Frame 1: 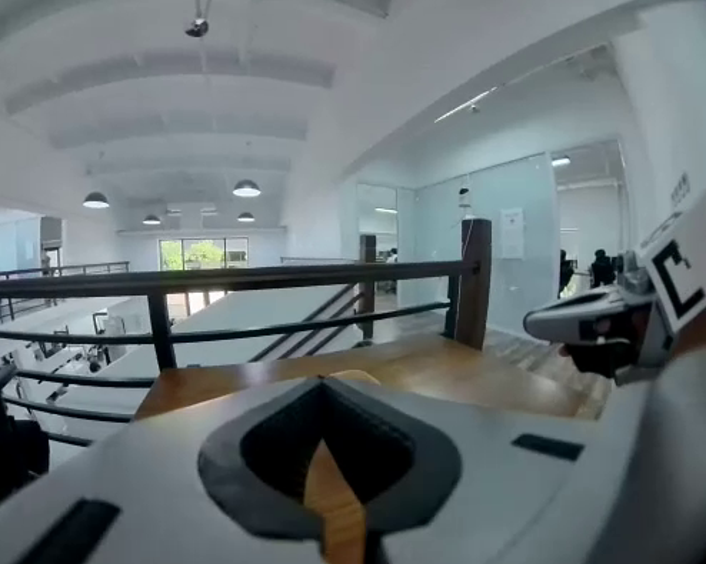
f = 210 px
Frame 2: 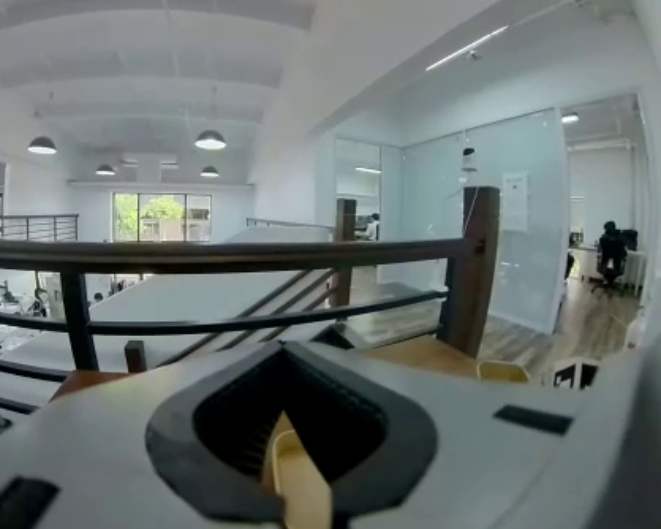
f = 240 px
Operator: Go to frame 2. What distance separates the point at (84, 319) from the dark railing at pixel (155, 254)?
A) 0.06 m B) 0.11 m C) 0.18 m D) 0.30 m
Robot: D)
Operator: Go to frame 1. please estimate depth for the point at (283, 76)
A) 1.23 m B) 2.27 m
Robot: B)
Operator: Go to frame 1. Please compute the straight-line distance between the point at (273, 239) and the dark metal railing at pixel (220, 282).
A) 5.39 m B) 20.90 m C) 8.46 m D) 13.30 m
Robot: A)
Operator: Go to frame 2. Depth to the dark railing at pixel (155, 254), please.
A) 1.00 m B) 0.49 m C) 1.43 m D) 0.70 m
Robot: B)
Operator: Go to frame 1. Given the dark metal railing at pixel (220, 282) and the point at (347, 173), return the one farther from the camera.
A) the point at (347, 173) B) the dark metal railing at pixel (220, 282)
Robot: A)
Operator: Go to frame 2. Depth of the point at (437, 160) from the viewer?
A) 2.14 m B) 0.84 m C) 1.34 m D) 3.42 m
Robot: D)
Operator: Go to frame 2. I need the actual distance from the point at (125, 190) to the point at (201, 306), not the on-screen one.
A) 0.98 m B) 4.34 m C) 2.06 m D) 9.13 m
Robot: B)
